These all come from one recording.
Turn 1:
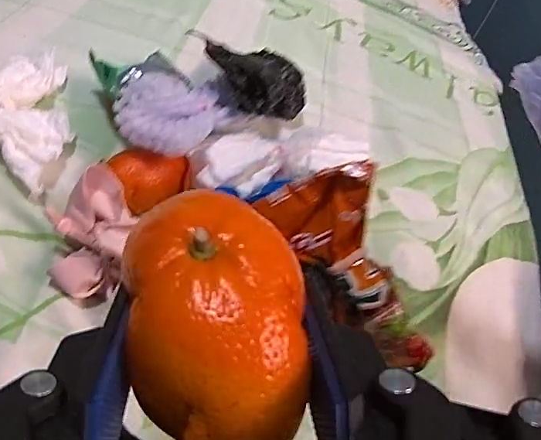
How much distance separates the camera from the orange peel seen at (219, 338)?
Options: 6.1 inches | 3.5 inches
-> 3.5 inches
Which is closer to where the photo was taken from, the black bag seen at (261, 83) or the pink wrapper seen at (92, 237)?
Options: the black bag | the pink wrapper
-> the pink wrapper
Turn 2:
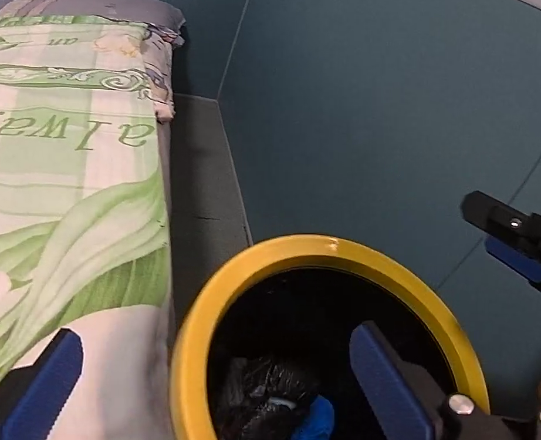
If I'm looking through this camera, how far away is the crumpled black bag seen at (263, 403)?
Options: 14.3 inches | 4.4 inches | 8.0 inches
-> 14.3 inches
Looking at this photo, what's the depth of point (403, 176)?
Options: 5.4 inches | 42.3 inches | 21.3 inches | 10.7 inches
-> 21.3 inches
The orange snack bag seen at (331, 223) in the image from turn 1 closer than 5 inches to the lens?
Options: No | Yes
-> No
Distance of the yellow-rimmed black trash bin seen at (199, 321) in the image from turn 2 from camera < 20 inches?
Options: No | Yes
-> Yes
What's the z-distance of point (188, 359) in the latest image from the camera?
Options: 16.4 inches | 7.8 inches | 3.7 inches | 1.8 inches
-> 7.8 inches
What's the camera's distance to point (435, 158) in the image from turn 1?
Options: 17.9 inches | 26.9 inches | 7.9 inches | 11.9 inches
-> 17.9 inches
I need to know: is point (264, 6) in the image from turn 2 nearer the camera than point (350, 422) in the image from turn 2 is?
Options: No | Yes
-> No
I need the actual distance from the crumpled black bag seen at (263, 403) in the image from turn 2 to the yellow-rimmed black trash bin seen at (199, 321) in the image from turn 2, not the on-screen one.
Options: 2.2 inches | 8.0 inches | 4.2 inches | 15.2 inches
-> 8.0 inches
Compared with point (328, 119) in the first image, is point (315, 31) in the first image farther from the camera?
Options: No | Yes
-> Yes
